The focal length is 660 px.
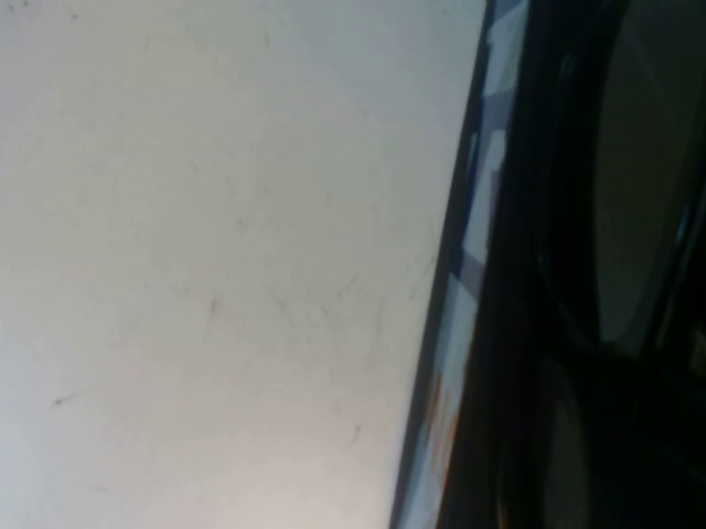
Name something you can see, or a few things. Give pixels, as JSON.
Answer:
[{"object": "greyish lens", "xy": [645, 165]}]

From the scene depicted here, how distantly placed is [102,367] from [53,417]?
0.018 metres

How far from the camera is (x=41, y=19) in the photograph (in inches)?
5.82

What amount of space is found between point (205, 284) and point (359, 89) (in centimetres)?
5.8

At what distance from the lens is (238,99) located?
5.97 inches

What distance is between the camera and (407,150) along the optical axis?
0.154 metres

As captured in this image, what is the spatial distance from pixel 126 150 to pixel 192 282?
1.33 inches

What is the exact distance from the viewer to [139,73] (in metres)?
0.150

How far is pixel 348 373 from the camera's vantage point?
16.3 cm

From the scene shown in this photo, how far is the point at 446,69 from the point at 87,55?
0.080 metres

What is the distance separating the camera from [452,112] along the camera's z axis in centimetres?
15.3

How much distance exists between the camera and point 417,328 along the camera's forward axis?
16.1 cm

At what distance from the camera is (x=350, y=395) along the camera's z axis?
0.164 metres

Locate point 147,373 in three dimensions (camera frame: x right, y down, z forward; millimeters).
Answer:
(-48, 25, 162)

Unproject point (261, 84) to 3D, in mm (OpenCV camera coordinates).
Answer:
(-19, -43, 151)
